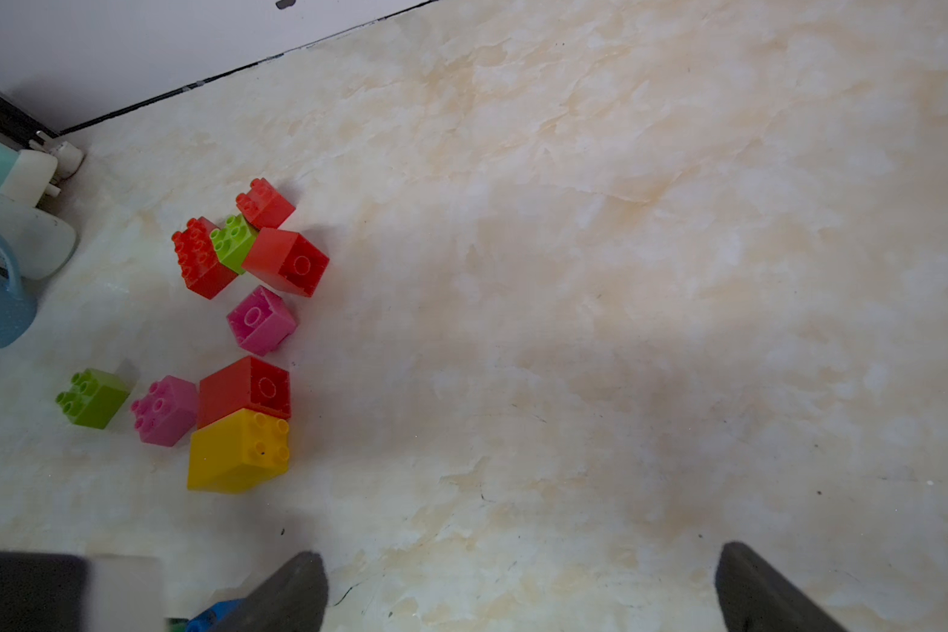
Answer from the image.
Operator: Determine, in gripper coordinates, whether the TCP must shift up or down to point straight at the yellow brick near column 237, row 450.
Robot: Down
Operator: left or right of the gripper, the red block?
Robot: Left
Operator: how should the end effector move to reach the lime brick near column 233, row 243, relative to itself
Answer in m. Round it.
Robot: Left: 0.23 m; up: 0.01 m; forward: 0.26 m
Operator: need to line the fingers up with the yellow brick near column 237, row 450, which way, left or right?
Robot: Left
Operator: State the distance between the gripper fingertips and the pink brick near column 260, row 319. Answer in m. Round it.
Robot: 0.26 m
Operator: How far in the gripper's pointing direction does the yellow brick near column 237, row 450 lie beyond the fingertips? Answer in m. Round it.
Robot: 0.11 m
